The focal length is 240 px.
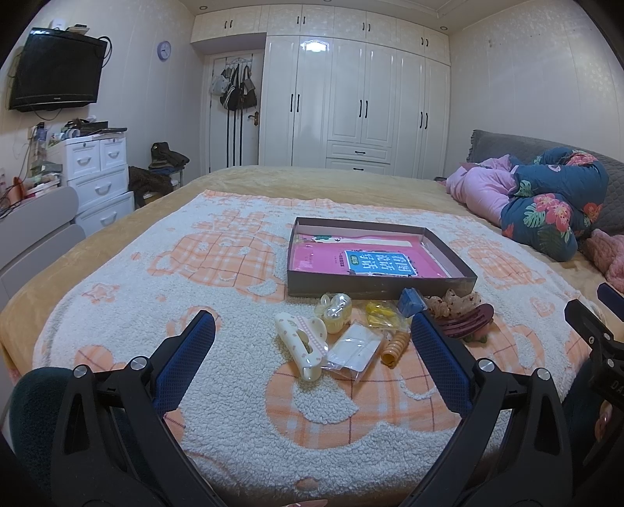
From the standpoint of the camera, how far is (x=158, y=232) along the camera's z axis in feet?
1.497

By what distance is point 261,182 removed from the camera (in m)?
1.067

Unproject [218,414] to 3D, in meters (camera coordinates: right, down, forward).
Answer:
(-0.077, 0.138, 0.154)

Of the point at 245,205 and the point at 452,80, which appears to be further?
the point at 452,80

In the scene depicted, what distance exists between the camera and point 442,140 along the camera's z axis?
2.567m

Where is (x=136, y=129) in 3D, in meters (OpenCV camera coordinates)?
(-1.598, -1.082, 1.554)

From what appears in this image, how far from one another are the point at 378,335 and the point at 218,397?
0.172 metres

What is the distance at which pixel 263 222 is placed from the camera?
56.9 centimetres

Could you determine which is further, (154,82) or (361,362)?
(154,82)

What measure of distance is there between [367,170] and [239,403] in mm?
2899

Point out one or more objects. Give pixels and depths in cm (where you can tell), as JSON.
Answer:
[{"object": "clear packet", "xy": [352, 349]}, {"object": "shallow brown box", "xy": [374, 287], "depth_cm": 31.6}, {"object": "pink booklet", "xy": [332, 261], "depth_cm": 41.7}, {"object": "orange spiral tie", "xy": [393, 347]}]

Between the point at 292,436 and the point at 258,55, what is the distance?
3.678 meters

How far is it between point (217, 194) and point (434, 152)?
9.361 ft

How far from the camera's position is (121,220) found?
527 millimetres

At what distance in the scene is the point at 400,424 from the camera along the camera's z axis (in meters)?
0.154

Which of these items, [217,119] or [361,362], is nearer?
[361,362]

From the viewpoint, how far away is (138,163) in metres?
1.720

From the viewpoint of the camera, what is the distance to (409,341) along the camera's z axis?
24.5 centimetres
